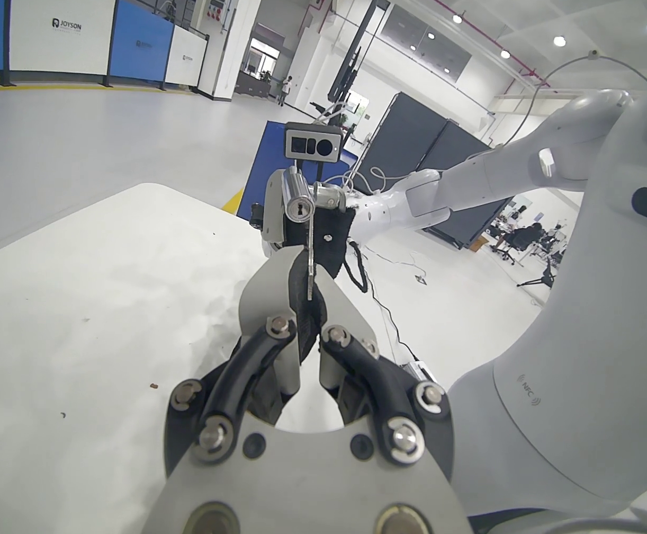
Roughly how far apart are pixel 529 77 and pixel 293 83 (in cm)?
556.2

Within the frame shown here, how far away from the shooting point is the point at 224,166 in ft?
9.024

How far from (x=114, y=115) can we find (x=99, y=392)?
3537 mm

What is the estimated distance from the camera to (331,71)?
6.144 m

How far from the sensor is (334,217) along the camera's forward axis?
0.648ft

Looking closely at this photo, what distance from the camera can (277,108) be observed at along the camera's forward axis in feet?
20.476

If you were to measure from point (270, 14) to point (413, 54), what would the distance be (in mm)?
3521

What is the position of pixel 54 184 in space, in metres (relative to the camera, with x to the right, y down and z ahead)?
(-1.627, -0.504, 1.351)

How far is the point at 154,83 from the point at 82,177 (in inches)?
152.06

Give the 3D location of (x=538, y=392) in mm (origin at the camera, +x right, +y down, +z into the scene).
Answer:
(247, 144, 285)

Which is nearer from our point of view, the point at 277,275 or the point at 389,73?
the point at 277,275

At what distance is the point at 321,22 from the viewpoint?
570.6 centimetres

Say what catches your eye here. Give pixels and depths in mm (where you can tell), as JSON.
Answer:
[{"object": "key", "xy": [309, 248]}, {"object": "keyhole", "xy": [300, 209], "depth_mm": 167}]

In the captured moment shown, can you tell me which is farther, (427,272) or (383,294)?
(427,272)

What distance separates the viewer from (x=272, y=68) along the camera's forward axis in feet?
20.280

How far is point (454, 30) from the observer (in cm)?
527.8

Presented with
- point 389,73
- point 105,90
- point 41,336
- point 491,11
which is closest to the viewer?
point 41,336

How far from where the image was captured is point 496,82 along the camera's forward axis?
590.0 centimetres
